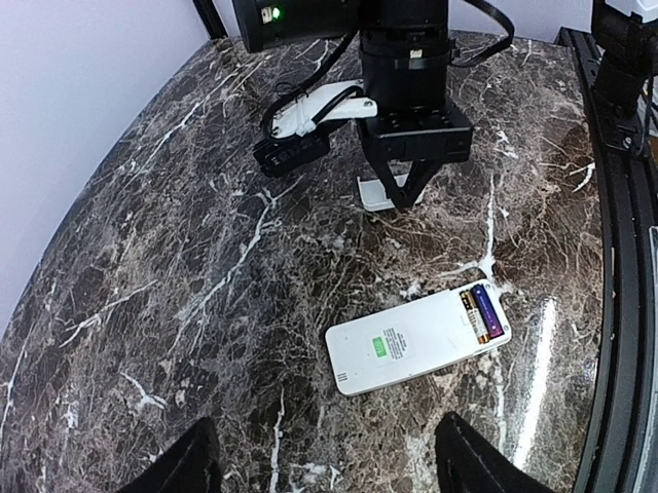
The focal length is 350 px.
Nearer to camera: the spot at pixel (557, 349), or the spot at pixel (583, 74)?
The spot at pixel (557, 349).
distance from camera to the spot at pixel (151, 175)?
44.8 centimeters.
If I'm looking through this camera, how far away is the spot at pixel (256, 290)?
31.6 centimeters.
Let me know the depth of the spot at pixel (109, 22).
46.9 centimeters.
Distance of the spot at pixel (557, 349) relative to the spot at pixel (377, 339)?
14.6 centimeters.
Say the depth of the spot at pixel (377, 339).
25.1 centimeters.
